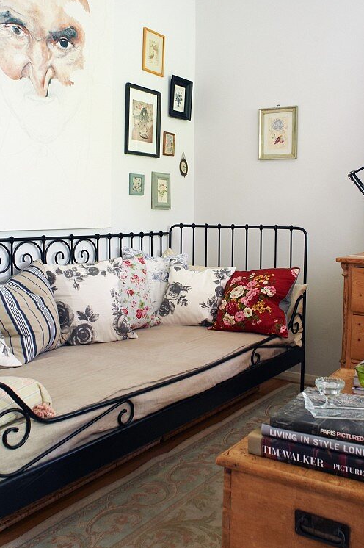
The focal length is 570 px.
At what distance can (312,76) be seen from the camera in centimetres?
352

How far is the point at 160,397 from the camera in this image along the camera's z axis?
219 cm

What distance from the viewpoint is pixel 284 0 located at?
11.8 ft

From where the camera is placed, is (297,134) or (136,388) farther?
(297,134)

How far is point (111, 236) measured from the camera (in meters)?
3.37

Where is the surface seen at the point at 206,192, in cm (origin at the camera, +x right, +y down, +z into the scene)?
(18, -59, 406)

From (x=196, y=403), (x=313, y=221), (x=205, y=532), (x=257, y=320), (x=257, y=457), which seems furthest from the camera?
(x=313, y=221)

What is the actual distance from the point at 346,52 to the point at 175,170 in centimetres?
134

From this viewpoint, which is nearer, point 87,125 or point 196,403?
point 196,403

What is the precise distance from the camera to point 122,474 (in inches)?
93.8

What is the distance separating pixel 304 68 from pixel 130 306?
1.89 meters

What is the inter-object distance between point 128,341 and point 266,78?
2.03m

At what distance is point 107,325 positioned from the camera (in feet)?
9.13

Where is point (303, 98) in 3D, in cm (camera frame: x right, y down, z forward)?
(78, -113, 357)

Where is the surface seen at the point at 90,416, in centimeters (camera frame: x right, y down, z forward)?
(-30, 46, 189)

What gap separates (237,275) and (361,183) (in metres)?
0.88

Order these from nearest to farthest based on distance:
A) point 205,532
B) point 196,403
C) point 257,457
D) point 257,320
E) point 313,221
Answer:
point 257,457 < point 205,532 < point 196,403 < point 257,320 < point 313,221

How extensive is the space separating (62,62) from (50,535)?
223 cm

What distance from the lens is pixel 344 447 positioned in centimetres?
127

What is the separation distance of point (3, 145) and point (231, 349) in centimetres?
146

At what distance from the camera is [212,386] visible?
2.50 metres

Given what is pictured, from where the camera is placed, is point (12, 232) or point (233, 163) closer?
point (12, 232)

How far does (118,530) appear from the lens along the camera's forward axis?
1.97 meters
